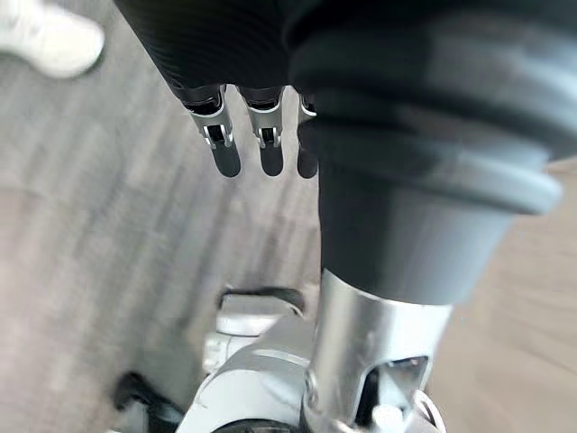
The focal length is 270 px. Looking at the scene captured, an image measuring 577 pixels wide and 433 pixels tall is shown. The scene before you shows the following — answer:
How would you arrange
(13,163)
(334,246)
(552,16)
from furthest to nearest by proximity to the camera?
1. (13,163)
2. (334,246)
3. (552,16)

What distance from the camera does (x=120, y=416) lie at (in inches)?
20.00

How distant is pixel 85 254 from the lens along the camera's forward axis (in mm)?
503

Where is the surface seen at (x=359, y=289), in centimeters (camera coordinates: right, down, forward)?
(1.6, 1.6, 6.8)

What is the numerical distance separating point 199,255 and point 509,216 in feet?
1.72

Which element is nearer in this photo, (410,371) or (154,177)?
(410,371)

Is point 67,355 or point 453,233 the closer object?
point 453,233

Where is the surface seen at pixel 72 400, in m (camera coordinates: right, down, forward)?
(-0.414, 0.324, 0.504)

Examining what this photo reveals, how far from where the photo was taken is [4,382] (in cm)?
48.4

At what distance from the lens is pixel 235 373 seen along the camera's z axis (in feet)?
0.49

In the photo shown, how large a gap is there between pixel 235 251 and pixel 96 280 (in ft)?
0.84

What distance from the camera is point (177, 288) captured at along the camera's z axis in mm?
523

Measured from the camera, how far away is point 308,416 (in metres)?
0.09

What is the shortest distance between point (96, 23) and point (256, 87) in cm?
66.4

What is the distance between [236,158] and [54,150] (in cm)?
52.8

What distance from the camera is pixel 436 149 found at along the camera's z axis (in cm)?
5.2

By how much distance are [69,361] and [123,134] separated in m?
0.43

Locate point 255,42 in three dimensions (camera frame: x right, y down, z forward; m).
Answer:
(-0.010, -0.046, 0.069)

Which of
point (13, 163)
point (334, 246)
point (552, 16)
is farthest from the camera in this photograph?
point (13, 163)

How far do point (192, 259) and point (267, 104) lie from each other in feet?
1.46

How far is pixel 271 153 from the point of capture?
18.2 cm

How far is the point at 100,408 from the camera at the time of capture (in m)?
0.51
